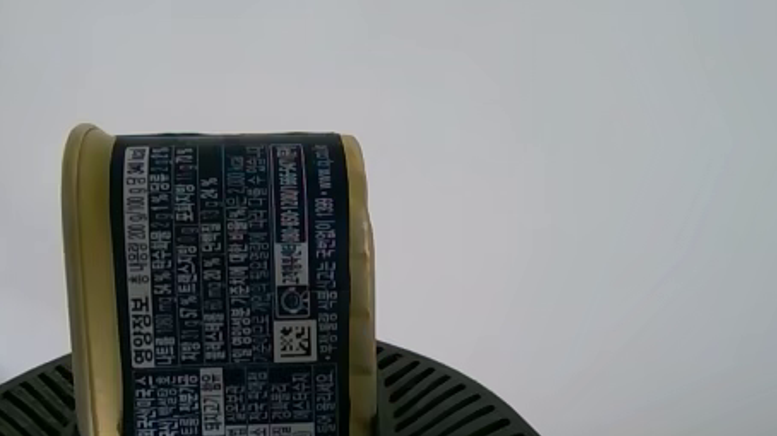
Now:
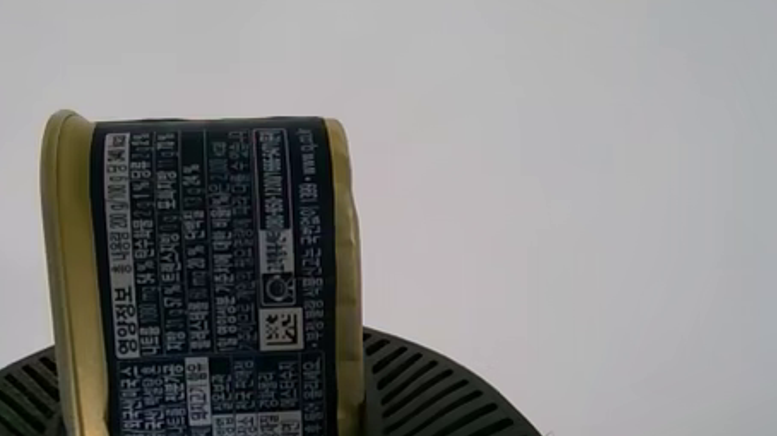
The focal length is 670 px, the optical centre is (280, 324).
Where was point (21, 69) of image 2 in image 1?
[63, 25]
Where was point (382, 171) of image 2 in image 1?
[442, 72]
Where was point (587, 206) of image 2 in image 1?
[677, 74]
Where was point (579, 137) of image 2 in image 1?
out of view
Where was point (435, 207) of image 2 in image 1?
[504, 103]
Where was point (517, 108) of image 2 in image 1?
out of view
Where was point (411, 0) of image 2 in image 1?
out of view
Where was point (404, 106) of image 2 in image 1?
out of view
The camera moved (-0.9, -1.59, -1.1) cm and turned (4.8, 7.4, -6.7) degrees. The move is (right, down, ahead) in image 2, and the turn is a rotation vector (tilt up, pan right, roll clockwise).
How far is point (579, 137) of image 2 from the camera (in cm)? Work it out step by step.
Same point in image 1: out of view, so can't triangulate
Estimated depth ≈ 57.7 cm
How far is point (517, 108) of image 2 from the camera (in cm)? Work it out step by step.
Same point in image 1: out of view, so can't triangulate
Estimated depth ≈ 56.9 cm
